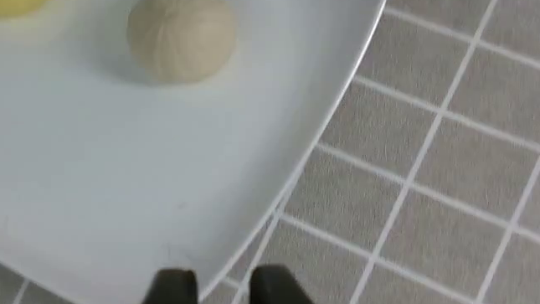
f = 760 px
What is the distance between the camera and the spot at (x=8, y=81)?

About 390 mm.

From the camera, how far is the spot at (x=346, y=302)?

About 368 mm.

What's the distance from my viewpoint to the spot at (x=471, y=296)?

About 365 mm.

